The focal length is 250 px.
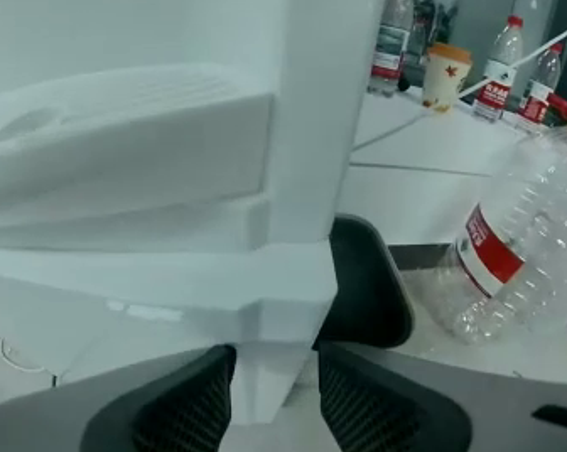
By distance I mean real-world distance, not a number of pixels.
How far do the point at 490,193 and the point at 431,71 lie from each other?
0.245 meters

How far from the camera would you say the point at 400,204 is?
19.01 inches

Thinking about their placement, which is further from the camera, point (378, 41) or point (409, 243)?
point (409, 243)

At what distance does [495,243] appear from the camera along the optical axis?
36.2 centimetres

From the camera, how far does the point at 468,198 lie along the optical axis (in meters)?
0.480

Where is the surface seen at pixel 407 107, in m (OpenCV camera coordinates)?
(0.225, -0.213, 0.414)

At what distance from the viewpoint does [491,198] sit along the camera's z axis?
1.300 ft

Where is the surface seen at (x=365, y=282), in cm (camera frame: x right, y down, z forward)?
(13.3, 9.2, 40.2)

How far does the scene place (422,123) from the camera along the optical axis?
388 mm

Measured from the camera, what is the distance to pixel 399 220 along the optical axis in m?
0.507

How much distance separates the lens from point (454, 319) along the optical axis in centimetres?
46.9

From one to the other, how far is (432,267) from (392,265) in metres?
0.331

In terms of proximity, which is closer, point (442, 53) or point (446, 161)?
point (442, 53)

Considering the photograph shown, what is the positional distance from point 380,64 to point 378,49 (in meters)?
0.026

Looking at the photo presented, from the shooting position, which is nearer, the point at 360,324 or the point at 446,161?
the point at 360,324

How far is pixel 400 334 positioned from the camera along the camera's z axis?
0.930 ft

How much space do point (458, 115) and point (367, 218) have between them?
0.891 feet

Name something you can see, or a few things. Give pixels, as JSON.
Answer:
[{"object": "cabinet door", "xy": [269, 365]}]
